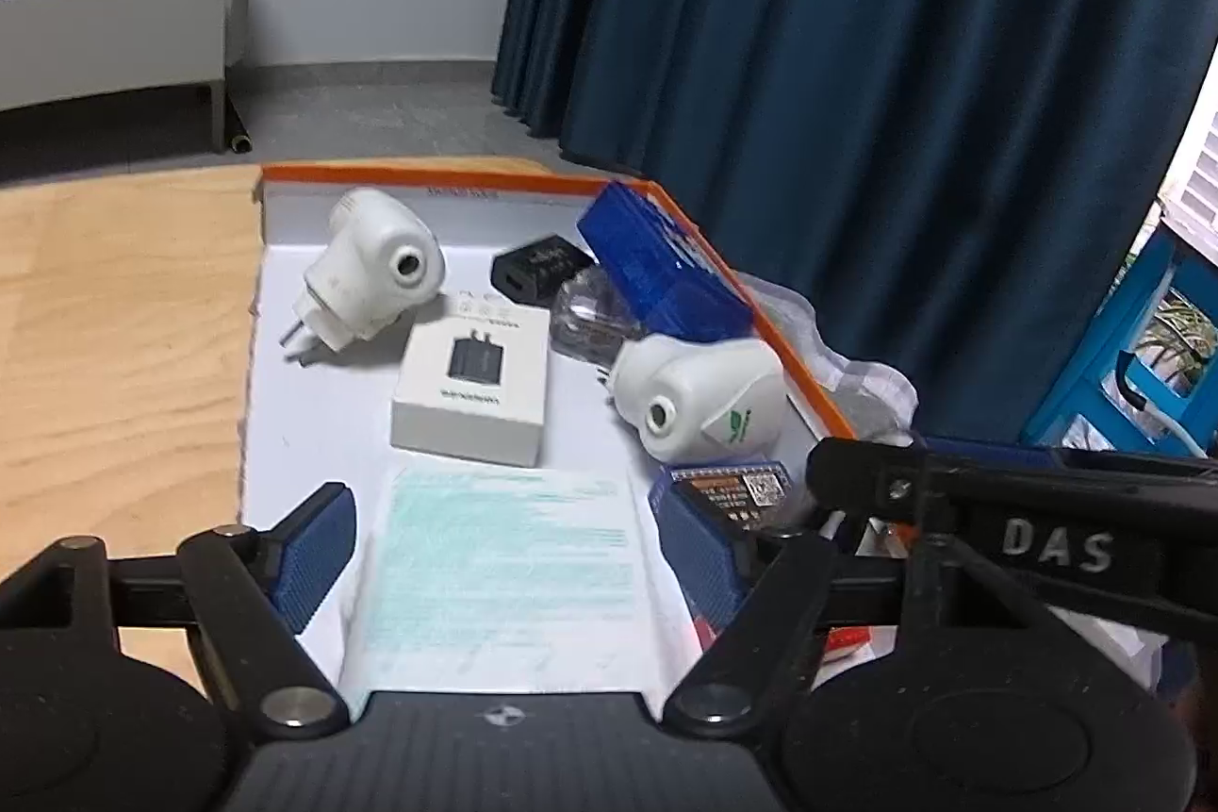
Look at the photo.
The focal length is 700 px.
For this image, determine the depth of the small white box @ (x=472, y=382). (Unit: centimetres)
27.3 cm
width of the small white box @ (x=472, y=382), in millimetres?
57 mm
